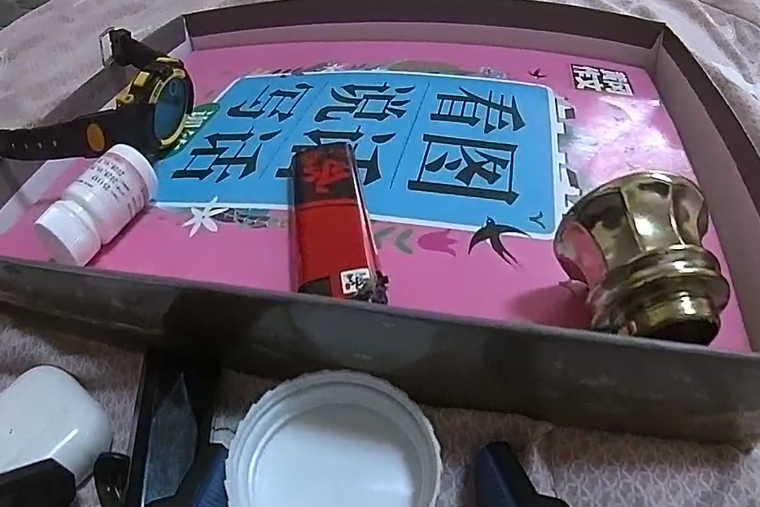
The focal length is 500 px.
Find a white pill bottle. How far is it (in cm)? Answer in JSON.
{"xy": [95, 203], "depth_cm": 15.3}
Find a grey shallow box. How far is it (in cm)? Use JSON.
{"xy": [527, 361], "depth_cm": 9.9}
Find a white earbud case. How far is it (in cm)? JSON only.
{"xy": [32, 430], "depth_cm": 12.3}
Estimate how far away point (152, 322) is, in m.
0.128
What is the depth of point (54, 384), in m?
0.136
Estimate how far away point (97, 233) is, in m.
0.157
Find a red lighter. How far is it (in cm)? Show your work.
Pixel: (331, 218)
Opposite edges: (291, 233), (368, 221)
Size in pixels = √((368 − 291)² + (233 − 221)²) = 78 px
Real size ≈ 2.3 cm
Depth = focal length × real size / size in pixels = 500 × 2.3 / 78 = 14.7 cm
